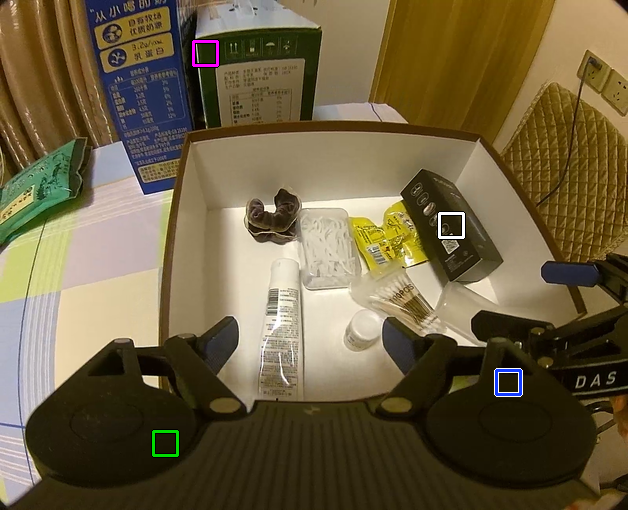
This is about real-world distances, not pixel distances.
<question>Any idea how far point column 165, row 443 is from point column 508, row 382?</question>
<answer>Point column 165, row 443 and point column 508, row 382 are 8.2 centimeters apart.</answer>
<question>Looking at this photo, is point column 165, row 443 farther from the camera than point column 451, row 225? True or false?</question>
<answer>False.</answer>
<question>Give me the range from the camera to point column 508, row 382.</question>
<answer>In this image, the depth of point column 508, row 382 is roughly 5.8 centimeters.</answer>
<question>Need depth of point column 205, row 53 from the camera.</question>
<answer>Seen from the camera, point column 205, row 53 lies at a depth of 22.0 centimeters.</answer>
